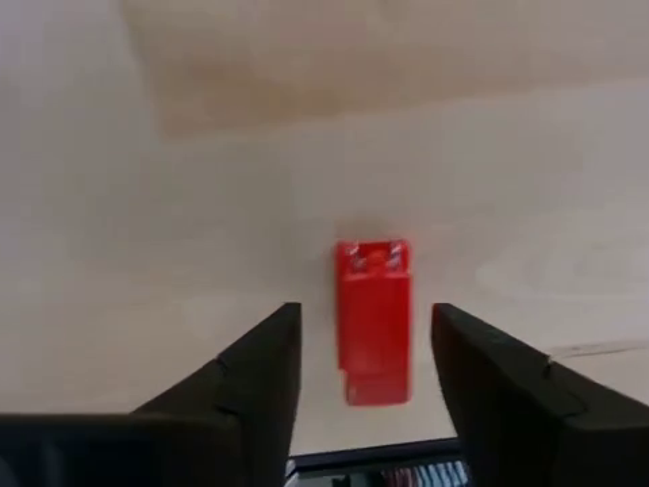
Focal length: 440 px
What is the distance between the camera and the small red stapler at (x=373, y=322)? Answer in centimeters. 11.9 centimeters
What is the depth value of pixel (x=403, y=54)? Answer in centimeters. 9.1 centimeters
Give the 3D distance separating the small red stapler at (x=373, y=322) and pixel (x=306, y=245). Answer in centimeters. 2.9 centimeters
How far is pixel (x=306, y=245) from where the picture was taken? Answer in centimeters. 12.5 centimeters
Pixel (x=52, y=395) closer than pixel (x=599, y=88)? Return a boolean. False
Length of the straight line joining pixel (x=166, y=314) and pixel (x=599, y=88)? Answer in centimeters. 13.3 centimeters
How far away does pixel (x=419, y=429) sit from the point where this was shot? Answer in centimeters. 21.4 centimeters
